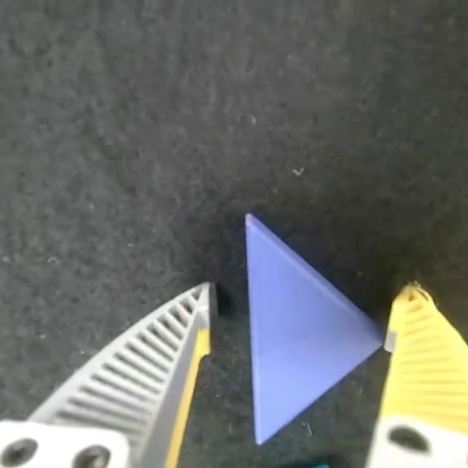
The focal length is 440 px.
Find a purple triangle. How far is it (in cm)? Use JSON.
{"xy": [297, 332], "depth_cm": 11.5}
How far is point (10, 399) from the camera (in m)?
0.129
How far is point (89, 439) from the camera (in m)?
0.071
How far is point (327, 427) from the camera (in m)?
0.134
